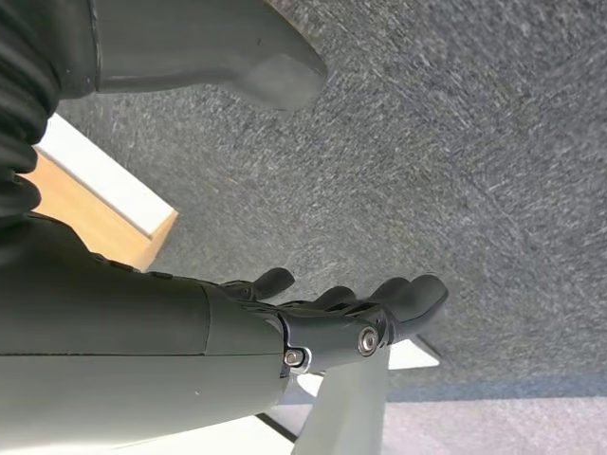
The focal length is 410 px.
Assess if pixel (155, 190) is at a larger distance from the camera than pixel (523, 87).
Yes.
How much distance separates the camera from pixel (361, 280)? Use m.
1.34 m.
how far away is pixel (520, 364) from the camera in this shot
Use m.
1.25 m.
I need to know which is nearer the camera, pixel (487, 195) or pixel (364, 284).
Pixel (487, 195).
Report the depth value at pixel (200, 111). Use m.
1.12 m.
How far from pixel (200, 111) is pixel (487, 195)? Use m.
0.76 m.
